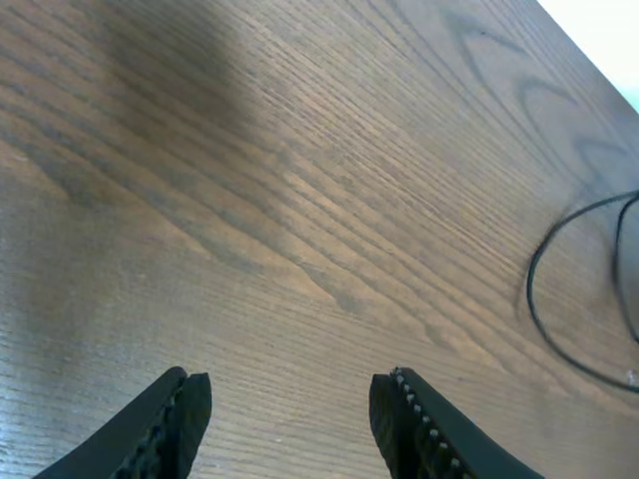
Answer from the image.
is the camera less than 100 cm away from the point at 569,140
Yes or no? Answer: Yes
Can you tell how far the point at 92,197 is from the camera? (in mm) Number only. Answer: 198
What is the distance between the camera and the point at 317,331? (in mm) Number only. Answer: 263
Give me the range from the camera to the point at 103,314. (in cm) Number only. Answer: 19.7
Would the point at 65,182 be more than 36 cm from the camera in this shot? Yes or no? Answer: No
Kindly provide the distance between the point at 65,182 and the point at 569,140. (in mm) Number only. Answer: 450
